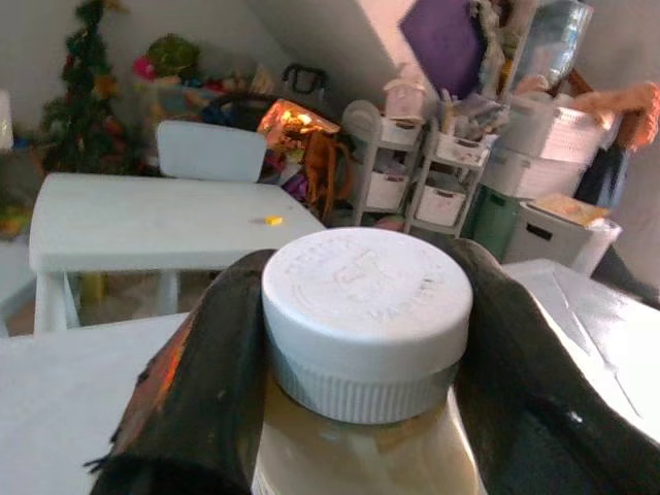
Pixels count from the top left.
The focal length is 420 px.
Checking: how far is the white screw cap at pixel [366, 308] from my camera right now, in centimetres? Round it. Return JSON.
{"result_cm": 7}

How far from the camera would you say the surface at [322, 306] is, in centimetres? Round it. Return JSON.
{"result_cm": 7}

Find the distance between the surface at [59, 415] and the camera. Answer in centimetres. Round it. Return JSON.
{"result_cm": 19}

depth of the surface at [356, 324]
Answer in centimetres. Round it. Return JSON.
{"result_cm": 6}

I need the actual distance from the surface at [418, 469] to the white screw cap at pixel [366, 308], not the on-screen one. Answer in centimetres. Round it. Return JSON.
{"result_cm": 3}

